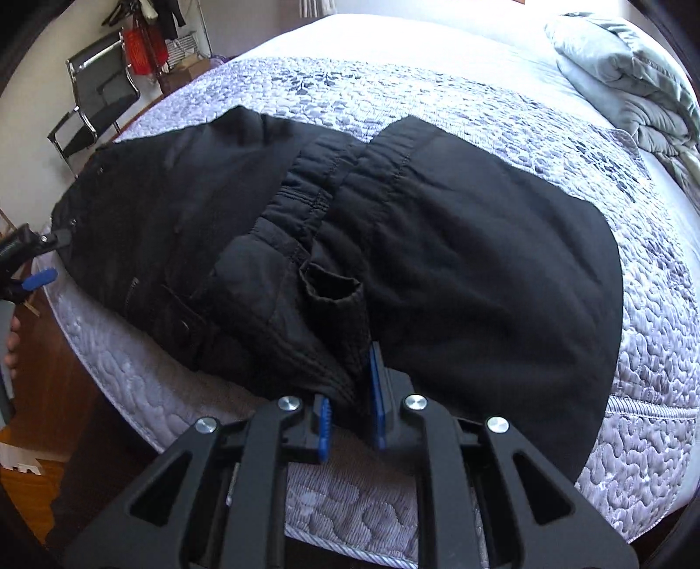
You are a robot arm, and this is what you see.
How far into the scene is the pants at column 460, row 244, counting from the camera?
127 millimeters

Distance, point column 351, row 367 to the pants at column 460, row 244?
80 millimeters

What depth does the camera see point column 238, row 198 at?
179 millimeters

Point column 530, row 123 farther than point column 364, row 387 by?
232 millimeters

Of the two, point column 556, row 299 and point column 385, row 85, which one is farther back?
point column 385, row 85

